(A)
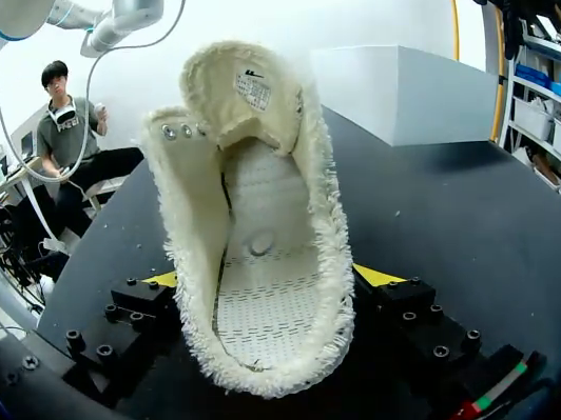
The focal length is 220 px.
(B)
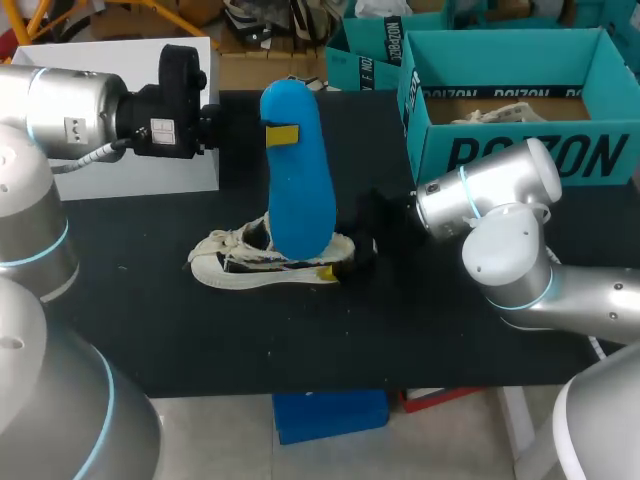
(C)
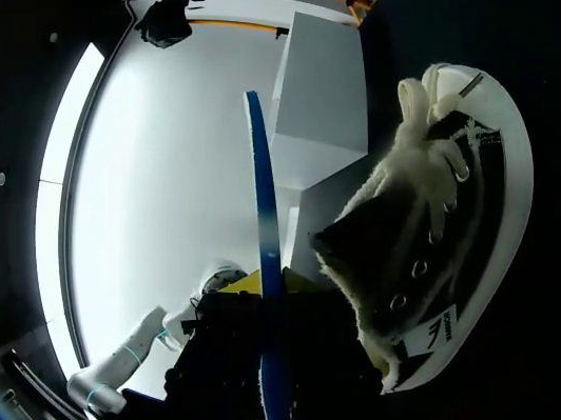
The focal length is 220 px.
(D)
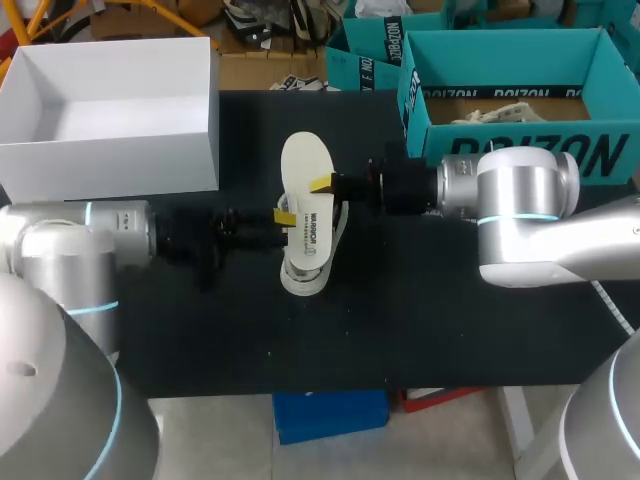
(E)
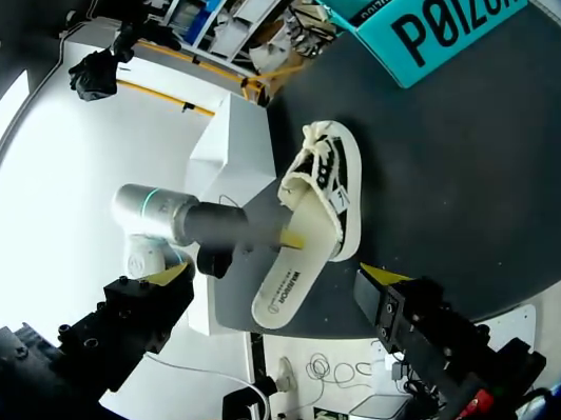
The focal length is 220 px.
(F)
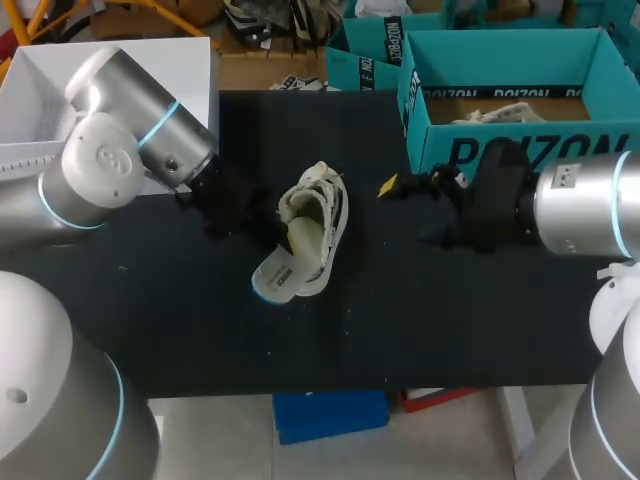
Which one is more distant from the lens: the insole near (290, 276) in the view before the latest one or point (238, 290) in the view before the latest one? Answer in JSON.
{"value": "point (238, 290) in the view before the latest one"}
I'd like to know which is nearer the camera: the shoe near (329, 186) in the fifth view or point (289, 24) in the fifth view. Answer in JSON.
{"value": "shoe near (329, 186) in the fifth view"}
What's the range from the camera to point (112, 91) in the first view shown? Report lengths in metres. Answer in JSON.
{"value_m": 1.124}
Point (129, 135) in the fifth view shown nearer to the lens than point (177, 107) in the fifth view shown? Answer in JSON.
{"value": true}
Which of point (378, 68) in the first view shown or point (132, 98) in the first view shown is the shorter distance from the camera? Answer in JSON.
{"value": "point (378, 68) in the first view shown"}
